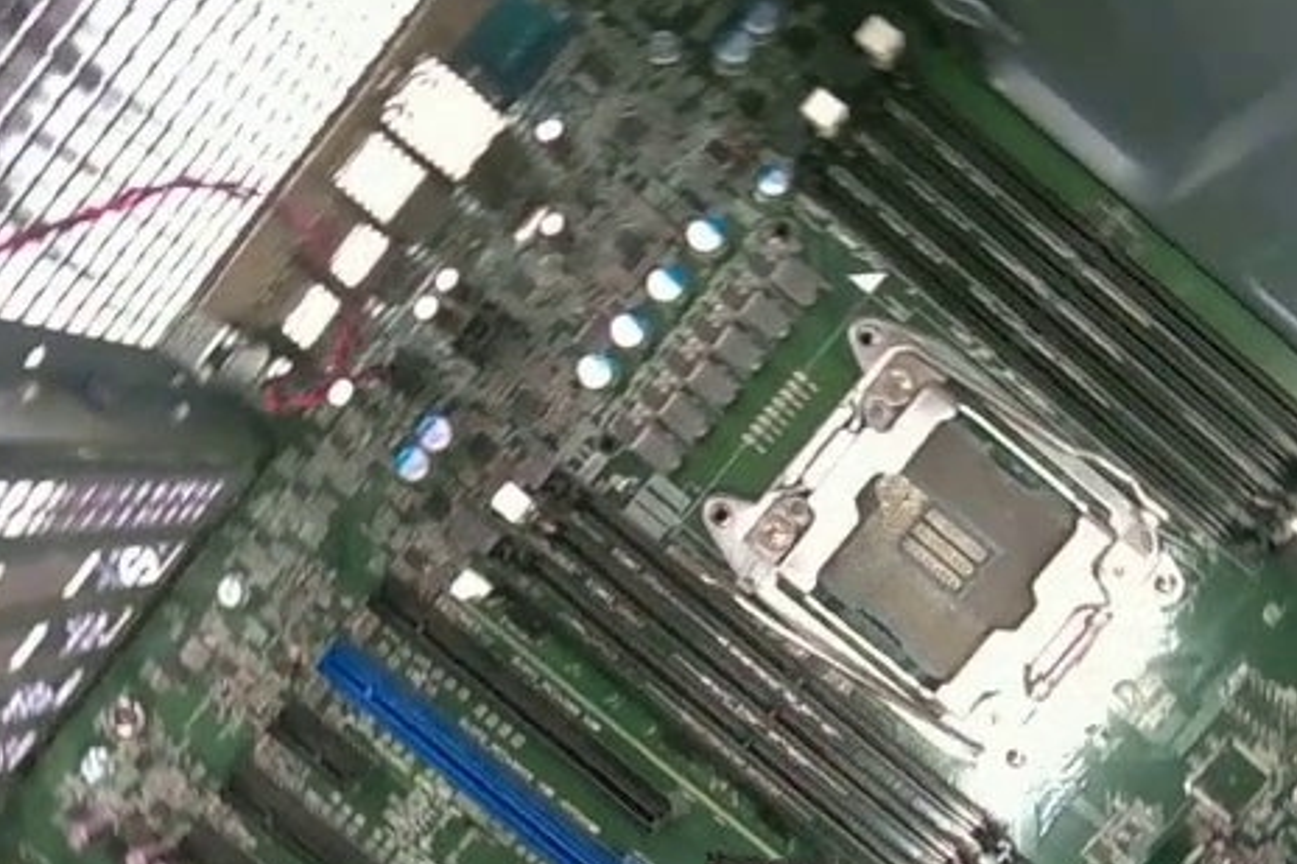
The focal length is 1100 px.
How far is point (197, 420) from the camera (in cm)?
25.3
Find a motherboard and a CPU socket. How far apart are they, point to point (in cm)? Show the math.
Motherboard: at (792, 482), depth ≈ 27.0 cm
CPU socket: at (940, 546), depth ≈ 26.9 cm
Offset across the image ≈ 3.9 cm
Depth offset = 27.0 - 26.9 = 0.1 cm
Distance = √(offset across the image² + depth offset²) = √(3.9² + 0.1²) = 3.9 cm
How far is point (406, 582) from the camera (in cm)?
27.5
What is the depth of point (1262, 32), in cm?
18.1
